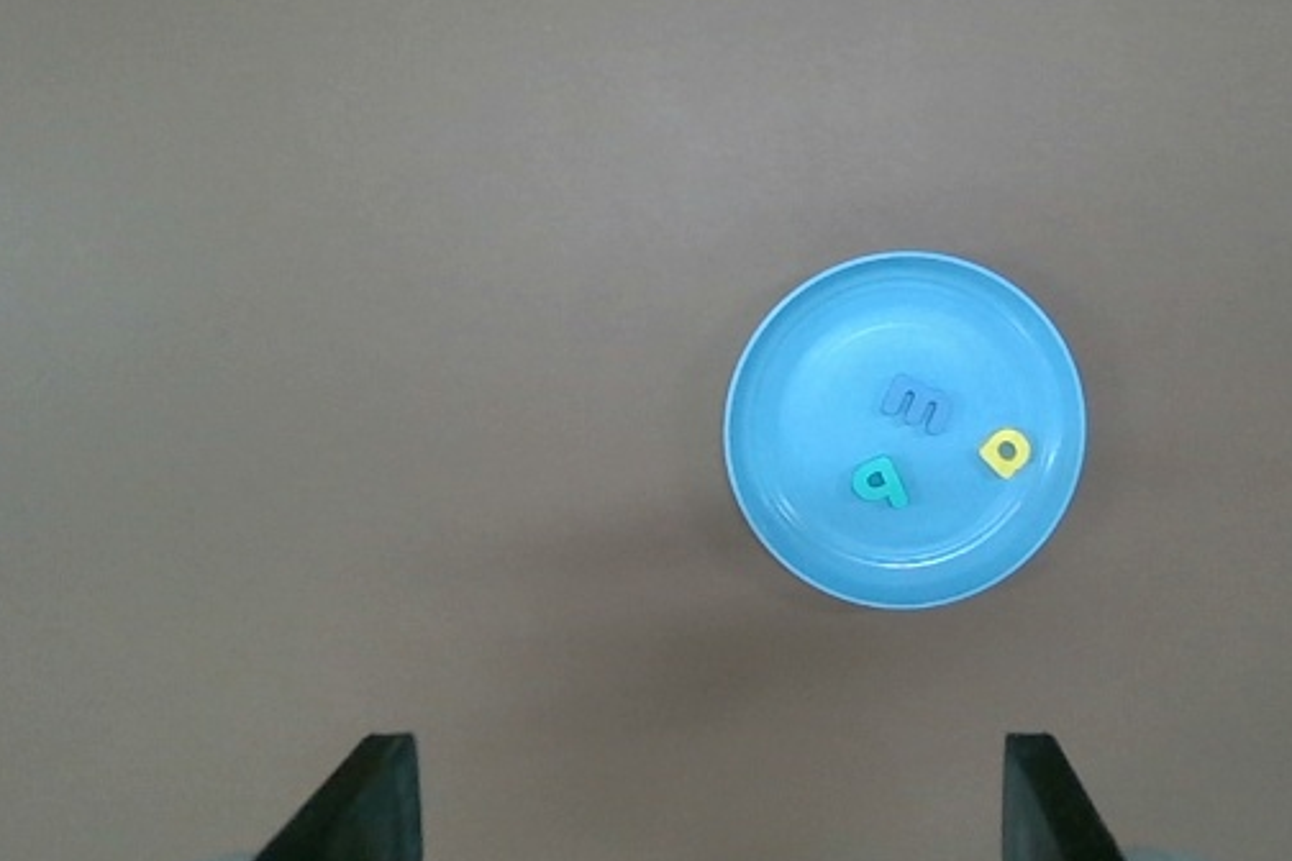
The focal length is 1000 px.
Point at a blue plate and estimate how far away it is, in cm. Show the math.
Position in the image: (898, 388)
Endpoints: (778, 557), (1031, 303)
Size in the image = sqrt((1031 - 778)^2 + (557 - 303)^2) = 359 px
Physical size ≈ 19.5 cm
Depth = focal length * physical size / size in the image = 1000 * 19.5 / 359 = 54.3 cm
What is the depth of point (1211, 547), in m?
0.574
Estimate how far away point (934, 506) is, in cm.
56.3
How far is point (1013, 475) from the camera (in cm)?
56.0
